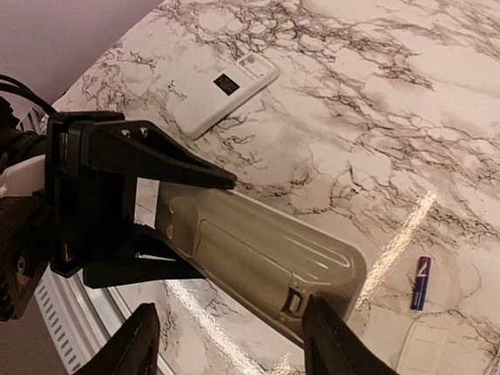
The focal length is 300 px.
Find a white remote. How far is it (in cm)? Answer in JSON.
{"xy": [243, 79], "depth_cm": 33.9}
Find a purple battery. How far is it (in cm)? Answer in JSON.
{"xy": [424, 262], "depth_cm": 19.0}
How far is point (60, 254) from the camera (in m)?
0.159
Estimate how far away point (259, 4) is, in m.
0.435
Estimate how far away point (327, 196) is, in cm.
25.7
